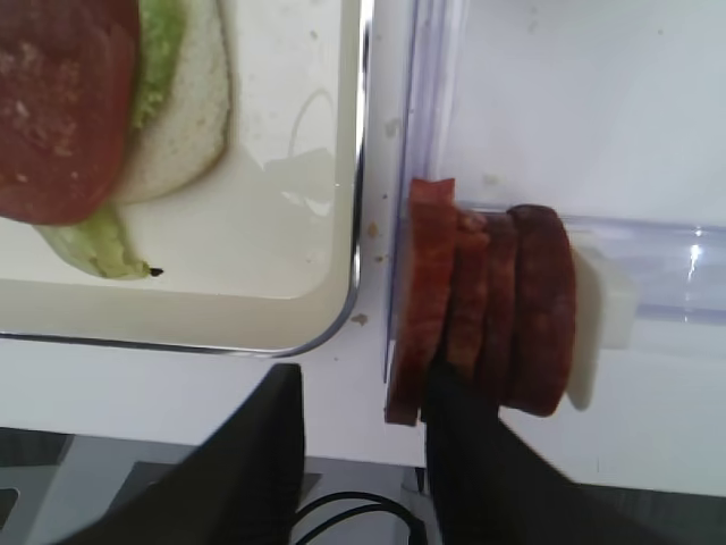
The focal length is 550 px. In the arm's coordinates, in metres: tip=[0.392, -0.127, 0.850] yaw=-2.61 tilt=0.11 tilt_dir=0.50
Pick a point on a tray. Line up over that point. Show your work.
Tray: pixel (294, 135)
Spot straight below the gripper: (390, 263)
Offset right in the image: about -0.033 m
Offset up in the image: about 0.044 m
Image right, in the arm's axes = (cos(yaw), sin(yaw)) = (cos(-2.61), sin(-2.61)) = (-0.862, -0.507)
Image up, in the arm's axes = (-sin(yaw), cos(yaw)) = (0.507, -0.862)
Move = offset right * image right + offset up * image up = -0.033 * (-0.862, -0.507) + 0.044 * (0.507, -0.862) = (0.051, -0.021) m
Goal = tip + move = (0.392, -0.127) + (0.051, -0.021) = (0.443, -0.148) m
Distance to move = sqrt(0.051^2 + (-0.021)^2) = 0.055 m
Lined up before moving (within 0.02 m)? 0.055 >= 0.02, so no
